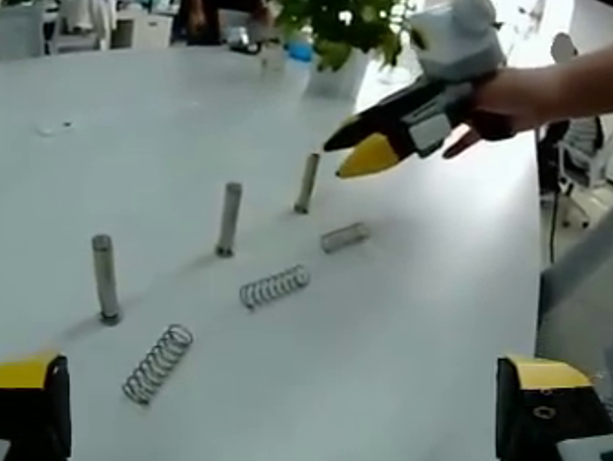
**Which one is more distant from the lens: the potted plant at column 335, row 19 or pixel column 279, row 423?**
The potted plant at column 335, row 19, it's more distant.

**Which one is more distant from the lens: pixel column 174, row 363 or pixel column 407, row 288?**
Pixel column 407, row 288, it's more distant.

**Which one is more distant from the lens: pixel column 88, row 399 or pixel column 167, row 191?**
Pixel column 167, row 191, it's more distant.

**Which one is more distant from the lens: pixel column 354, row 35 or pixel column 167, row 160?**
Pixel column 354, row 35, it's more distant.

**Roughly how far is pixel column 167, row 160 from pixel column 88, row 399 in the actual scene?**
Around 31.3 cm, point to point.

**How long would a straight line from the potted plant at column 335, row 19 to pixel column 167, row 191 be?**
roughly 60.6 cm

